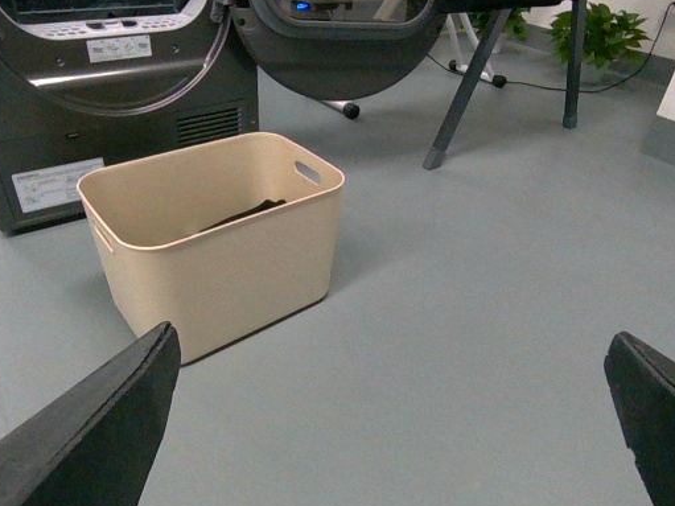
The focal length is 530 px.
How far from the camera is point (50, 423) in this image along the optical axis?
0.234 feet

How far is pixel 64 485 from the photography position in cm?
6.6

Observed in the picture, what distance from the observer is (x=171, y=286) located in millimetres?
735

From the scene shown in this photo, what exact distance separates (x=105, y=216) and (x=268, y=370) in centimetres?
38.4

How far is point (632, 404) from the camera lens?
0.301ft

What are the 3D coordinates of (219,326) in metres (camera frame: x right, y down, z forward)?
(-0.184, 0.116, 0.827)

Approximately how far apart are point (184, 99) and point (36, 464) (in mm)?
1176

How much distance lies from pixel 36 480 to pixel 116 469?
0.02 metres

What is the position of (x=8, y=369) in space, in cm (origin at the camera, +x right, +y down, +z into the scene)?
(-50.3, 17.8, 80.3)

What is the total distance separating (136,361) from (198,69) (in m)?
1.17

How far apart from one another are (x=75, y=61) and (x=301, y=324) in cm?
67.3

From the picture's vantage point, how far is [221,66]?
45.40 inches

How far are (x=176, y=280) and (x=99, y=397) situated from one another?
68.3cm

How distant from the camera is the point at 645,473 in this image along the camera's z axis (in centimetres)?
8.9

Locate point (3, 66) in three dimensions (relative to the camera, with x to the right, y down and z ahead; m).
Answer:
(-0.607, -0.338, 0.948)

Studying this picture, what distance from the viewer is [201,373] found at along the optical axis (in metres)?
0.81

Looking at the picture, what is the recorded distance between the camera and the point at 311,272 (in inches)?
35.52

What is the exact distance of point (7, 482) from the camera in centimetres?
6.1
